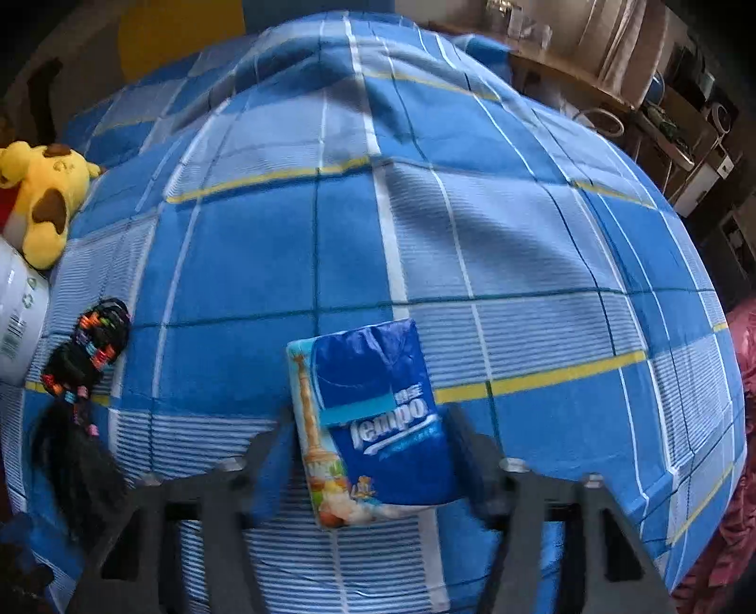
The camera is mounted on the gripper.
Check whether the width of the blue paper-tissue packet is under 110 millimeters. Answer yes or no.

yes

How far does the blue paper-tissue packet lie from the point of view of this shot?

91 millimeters

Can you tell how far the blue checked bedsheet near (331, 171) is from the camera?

178 millimeters

